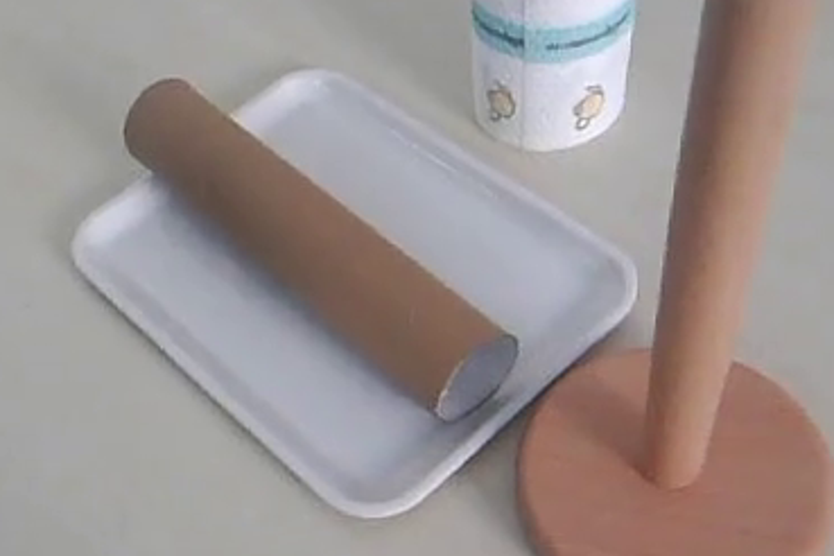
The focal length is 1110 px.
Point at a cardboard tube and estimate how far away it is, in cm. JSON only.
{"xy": [374, 297], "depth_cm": 50.6}
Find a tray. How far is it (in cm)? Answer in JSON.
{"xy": [559, 288], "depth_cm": 54.9}
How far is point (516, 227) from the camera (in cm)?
57.5
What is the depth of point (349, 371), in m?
0.54
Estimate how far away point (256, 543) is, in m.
0.50
